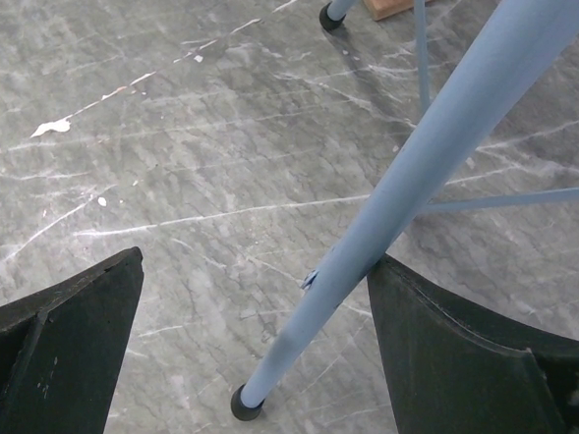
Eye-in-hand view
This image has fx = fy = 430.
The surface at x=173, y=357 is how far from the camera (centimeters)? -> I'd estimate 28.7 cm.
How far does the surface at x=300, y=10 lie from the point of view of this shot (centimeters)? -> Its depth is about 36.3 cm.
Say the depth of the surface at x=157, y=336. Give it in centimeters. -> Somewhere near 29.1 cm.
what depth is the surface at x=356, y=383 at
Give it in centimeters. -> Depth: 27.9 cm.
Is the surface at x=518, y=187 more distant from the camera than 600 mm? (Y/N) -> N
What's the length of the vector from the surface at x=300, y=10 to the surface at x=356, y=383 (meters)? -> Looks like 0.299 m.
